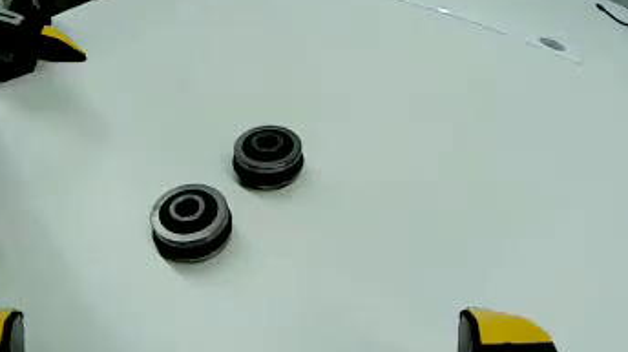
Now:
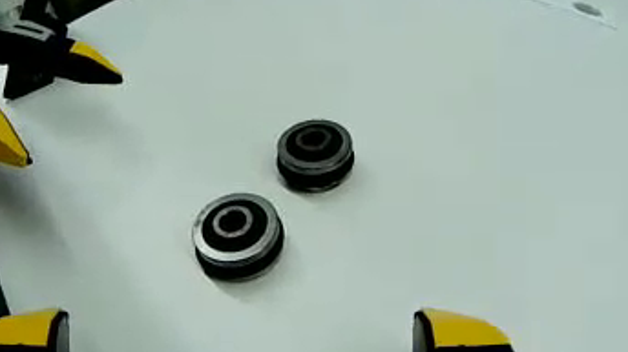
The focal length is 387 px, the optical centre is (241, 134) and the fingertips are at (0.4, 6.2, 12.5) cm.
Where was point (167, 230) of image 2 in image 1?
[126, 210]
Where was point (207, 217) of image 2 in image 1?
[164, 202]
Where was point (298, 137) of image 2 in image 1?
[254, 139]
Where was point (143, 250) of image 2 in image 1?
[104, 228]
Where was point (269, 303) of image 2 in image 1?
[214, 283]
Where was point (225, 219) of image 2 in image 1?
[180, 205]
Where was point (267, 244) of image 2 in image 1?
[215, 230]
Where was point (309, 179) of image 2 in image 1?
[260, 177]
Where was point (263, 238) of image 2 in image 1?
[212, 224]
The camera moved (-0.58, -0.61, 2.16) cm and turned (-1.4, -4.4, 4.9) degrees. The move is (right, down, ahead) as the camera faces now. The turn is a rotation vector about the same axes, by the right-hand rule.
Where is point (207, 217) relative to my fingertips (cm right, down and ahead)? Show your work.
In image 1: (164, 202)
Lens distortion: small
Without the rotation = (164, 202) rotated by (1.4, 4.4, -4.9) degrees = (200, 197)
Parallax in y = 197 - 217 = -20 px
Pixels from centre = 197 - 134 = 63 px
Depth = (focal length * move down - pixels from centre * move ahead) / parallax = (387 * (-0.61) - 63 * 2.16) / (-20) = (-236.07 - 136.08) / (-20) = -372.15 / (-20) = 18.6 cm
Right of the camera = (x - centre x) * depth / focal length = (207 - 241) * 18.6 / 387 = -1.6 cm
Down from the camera = (y - centre y) * depth / focal length = (217 - 134) * 18.6 / 387 = 4.0 cm
From the fingertips = (right, down, depth) - fingertips = (-1.6, 4.0, 18.6) - (0.4, 6.2, 12.5) = (-2.0, -2.2, 6.1) cm
Between the fingers? no
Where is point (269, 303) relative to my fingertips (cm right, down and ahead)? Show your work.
In image 1: (214, 283)
Lens distortion: too large to triangulate
Estimated depth ≈ 16.0 cm
Right of the camera ≈ 1.2 cm
Down from the camera ≈ 7.5 cm
From the fingertips = (right, down, depth) - fingertips = (1.2, 7.5, 16.0) - (0.4, 6.2, 12.5) = (0.8, 1.3, 3.5) cm
Between the fingers? no
